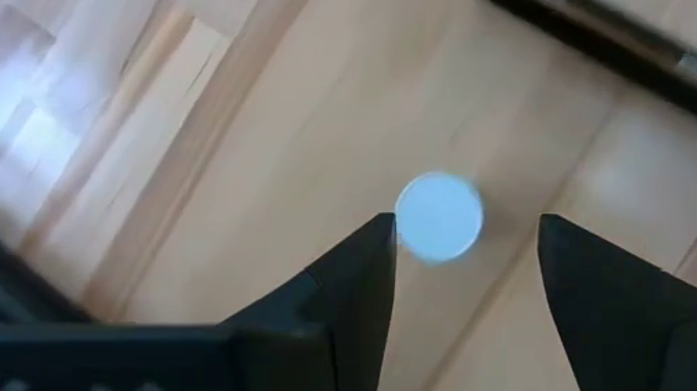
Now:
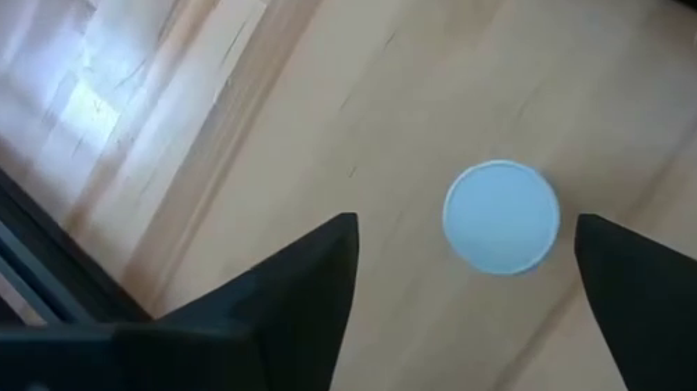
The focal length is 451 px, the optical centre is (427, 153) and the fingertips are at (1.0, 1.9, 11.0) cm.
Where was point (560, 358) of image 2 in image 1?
[492, 336]
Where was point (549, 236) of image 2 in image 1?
[475, 227]
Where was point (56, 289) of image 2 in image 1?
[16, 311]
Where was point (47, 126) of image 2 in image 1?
out of view
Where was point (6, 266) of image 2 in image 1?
out of view
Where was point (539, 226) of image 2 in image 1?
[467, 220]
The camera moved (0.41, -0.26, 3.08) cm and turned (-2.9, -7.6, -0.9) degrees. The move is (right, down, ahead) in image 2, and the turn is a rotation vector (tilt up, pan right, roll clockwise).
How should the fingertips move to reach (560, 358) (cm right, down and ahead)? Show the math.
Match in image 1: (492, 336)
Lens distortion: small
Without the rotation = (492, 336) rotated by (2.9, 7.6, 0.9) degrees = (550, 316)
Shift in y = 316 - 358 = -42 px
Pixels from centre = 316 - 153 = 163 px
Depth = (focal length * move down - pixels from centre * move ahead) / shift = (451 * (-0.26) - 163 * 3.08) / (-42) = (-117.26 - 502.04) / (-42) = -619.3 / (-42) = 14.7 cm
Right of the camera = (x - centre x) * depth / focal length = (560 - 427) * 14.7 / 451 = 4.3 cm
Down from the camera = (y - centre y) * depth / focal length = (358 - 153) * 14.7 / 451 = 6.7 cm
Offset = (right, down, depth) - fingertips = (4.3, 6.7, 14.7) - (1.0, 1.9, 11.0) = (3.3, 4.8, 3.7) cm
Would closing now pinch that exact spot? no
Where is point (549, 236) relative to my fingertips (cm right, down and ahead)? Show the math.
Match in image 1: (475, 227)
Lens distortion: small
Without the rotation = (475, 227) rotated by (2.9, 7.6, 0.9) degrees = (535, 206)
Shift in y = 206 - 236 = -30 px
Pixels from centre = 206 - 153 = 53 px
Depth = (focal length * move down - pixels from centre * move ahead) / shift = (451 * (-0.26) - 53 * 3.08) / (-30) = (-117.26 - 163.24) / (-30) = -280.5 / (-30) = 9.3 cm
Right of the camera = (x - centre x) * depth / focal length = (549 - 427) * 9.3 / 451 = 2.5 cm
Down from the camera = (y - centre y) * depth / focal length = (236 - 153) * 9.3 / 451 = 1.7 cm
Offset = (right, down, depth) - fingertips = (2.5, 1.7, 9.3) - (1.0, 1.9, 11.0) = (1.5, -0.2, -1.7) cm
Would closing now pinch that exact spot? yes
